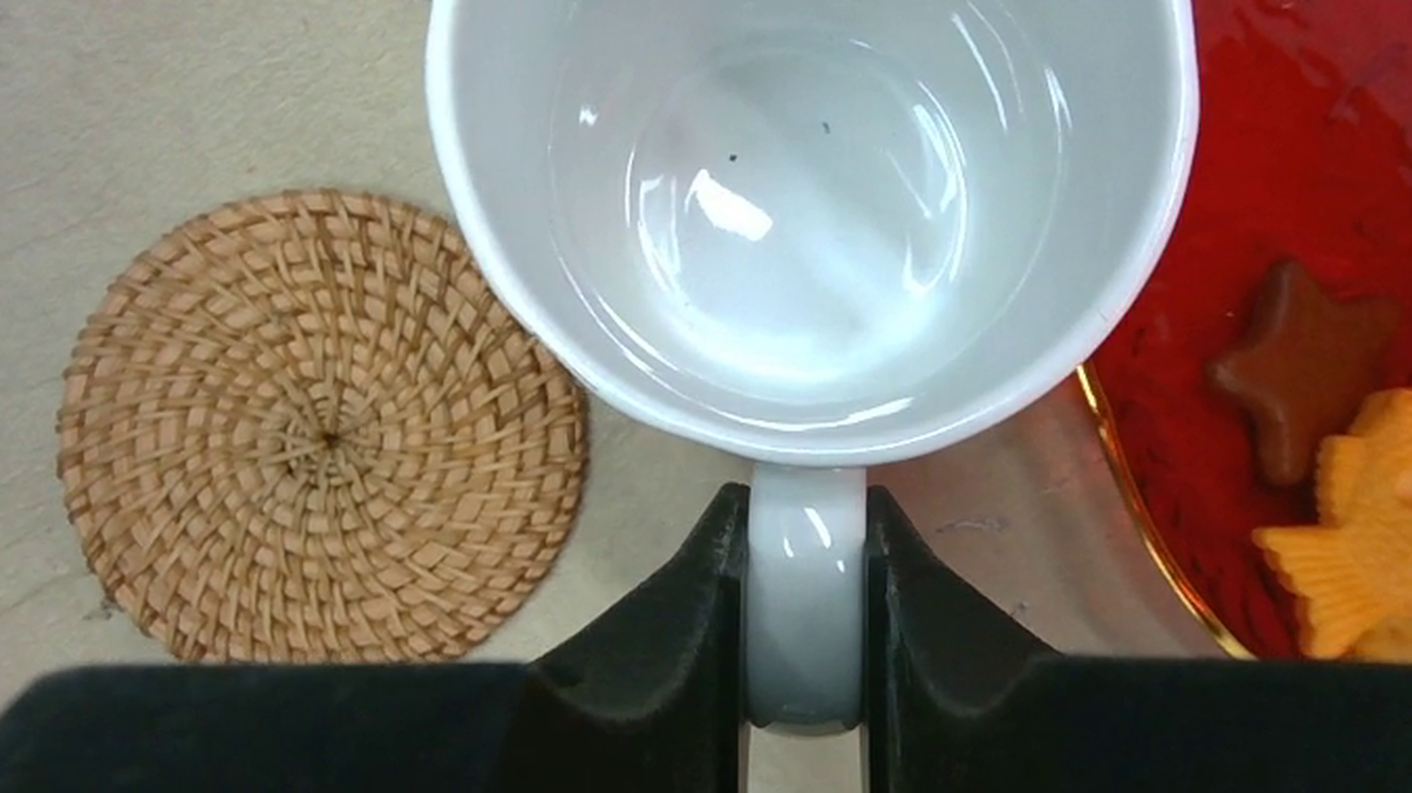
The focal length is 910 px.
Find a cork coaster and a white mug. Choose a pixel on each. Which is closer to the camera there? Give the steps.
Cork coaster: pixel (321, 415), depth ≈ 19.1 cm
White mug: pixel (814, 114), depth ≈ 13.9 cm
Depths: 13.9 < 19.1
Closer to the camera: white mug
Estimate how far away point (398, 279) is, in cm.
19.0
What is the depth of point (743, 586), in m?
0.105
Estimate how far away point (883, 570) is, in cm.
10.4
